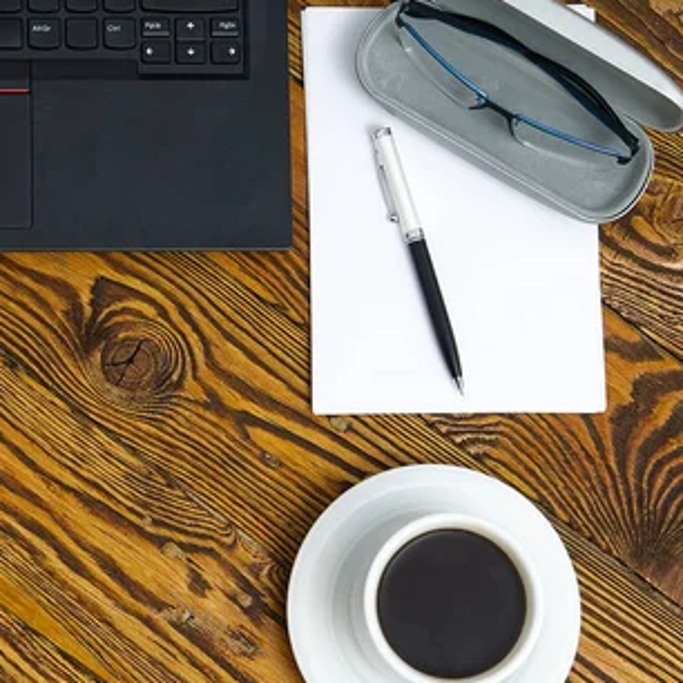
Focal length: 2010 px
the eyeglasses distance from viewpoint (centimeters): 102
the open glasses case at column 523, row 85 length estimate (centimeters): 15
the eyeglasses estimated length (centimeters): 14
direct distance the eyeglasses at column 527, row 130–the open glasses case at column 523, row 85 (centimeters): 2
